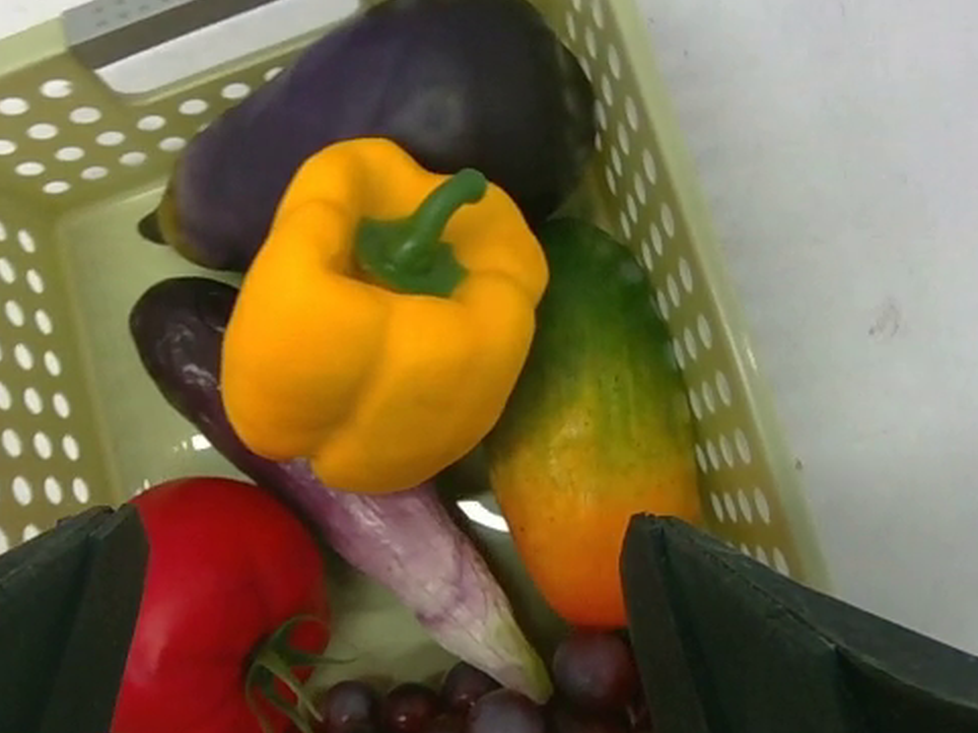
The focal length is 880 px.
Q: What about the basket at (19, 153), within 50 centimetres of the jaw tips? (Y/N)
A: Y.
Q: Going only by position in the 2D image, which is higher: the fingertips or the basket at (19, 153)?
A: The basket at (19, 153).
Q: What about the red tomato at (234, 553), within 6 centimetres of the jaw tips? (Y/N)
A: N.
